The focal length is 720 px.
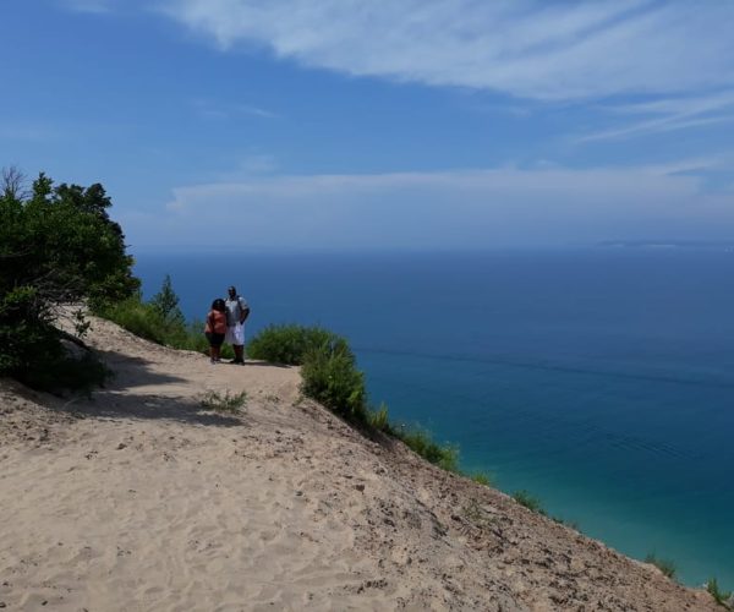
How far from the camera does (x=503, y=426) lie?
3127 cm

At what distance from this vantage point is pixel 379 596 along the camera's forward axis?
6141 millimetres

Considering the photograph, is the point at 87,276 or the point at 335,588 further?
the point at 87,276

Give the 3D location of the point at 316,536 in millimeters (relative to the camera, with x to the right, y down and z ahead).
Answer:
(-500, 2272, 7105)

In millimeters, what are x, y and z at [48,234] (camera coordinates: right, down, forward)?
(-5117, -1149, 11578)

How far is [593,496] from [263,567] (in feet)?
61.0

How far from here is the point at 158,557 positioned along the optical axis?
6129 mm

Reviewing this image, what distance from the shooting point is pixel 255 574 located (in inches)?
241

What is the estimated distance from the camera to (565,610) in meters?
7.48

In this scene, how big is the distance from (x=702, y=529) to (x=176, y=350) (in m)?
15.6

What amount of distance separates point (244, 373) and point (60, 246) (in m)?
4.82

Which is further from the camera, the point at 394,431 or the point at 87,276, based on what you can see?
the point at 394,431

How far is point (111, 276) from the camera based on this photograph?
12.7 m

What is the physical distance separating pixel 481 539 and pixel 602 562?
274 centimetres

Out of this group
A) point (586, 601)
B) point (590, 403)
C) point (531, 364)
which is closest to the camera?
point (586, 601)

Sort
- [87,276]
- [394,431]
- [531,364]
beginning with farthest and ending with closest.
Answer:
1. [531,364]
2. [394,431]
3. [87,276]

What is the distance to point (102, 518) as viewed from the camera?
6.76 m

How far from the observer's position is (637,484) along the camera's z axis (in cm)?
2447

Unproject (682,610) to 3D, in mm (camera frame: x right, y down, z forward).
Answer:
(4218, 4071, 9656)

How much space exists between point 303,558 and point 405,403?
3000cm

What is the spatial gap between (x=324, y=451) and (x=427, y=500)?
5.30 feet

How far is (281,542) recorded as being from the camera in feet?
22.3

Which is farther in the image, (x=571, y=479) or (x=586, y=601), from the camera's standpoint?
(x=571, y=479)
